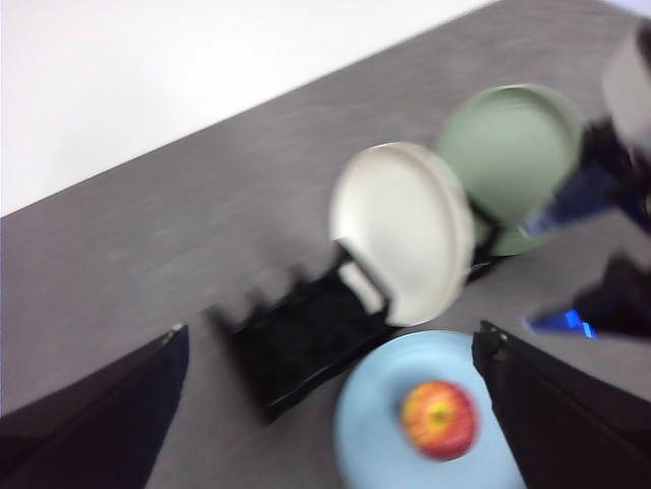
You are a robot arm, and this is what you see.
Prompt: The distance from the gripper fingertips to the plate located at (371, 434) is what?
Response: Close to 39.5 centimetres.

Prompt: From the tips of the fingers, how far is it to the apple located at (439, 420)?
Response: The apple located at (439, 420) is 34.1 centimetres away.

Prompt: the rack located at (305, 341) less than 61 centimetres from the end effector fingertips
(Y/N)
Response: Y

